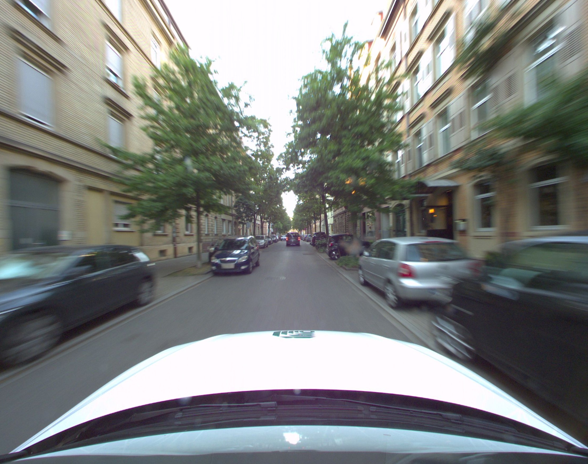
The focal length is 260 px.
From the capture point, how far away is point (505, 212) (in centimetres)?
790

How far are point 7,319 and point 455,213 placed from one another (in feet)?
41.9

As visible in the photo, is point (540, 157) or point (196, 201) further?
point (196, 201)

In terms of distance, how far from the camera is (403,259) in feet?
15.8

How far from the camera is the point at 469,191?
9.82 m

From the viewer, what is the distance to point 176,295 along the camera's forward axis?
7.11m

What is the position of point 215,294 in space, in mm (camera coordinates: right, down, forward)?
(-2157, 1682, 6956)

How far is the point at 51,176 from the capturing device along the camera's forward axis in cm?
890

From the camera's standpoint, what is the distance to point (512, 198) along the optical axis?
25.8 feet

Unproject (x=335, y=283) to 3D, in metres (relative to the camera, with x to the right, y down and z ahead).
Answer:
(1.33, 1.61, 8.19)

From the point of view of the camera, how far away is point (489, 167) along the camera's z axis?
8634mm

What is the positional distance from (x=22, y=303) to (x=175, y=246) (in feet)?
49.3

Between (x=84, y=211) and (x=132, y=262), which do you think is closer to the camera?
(x=132, y=262)

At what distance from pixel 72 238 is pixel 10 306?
8.21 metres

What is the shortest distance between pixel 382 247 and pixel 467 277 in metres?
3.55

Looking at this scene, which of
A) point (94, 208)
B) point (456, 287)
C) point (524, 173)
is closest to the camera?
point (456, 287)

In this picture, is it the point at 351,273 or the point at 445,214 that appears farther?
the point at 445,214

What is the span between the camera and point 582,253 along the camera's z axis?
189cm

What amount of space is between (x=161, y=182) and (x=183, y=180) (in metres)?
1.47

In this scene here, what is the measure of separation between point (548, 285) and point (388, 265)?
11.3 feet

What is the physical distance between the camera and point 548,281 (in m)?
2.08

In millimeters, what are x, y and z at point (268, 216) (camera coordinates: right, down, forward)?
(-4613, -2833, 46947)

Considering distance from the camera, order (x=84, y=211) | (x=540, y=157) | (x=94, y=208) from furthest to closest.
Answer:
(x=94, y=208) > (x=84, y=211) > (x=540, y=157)
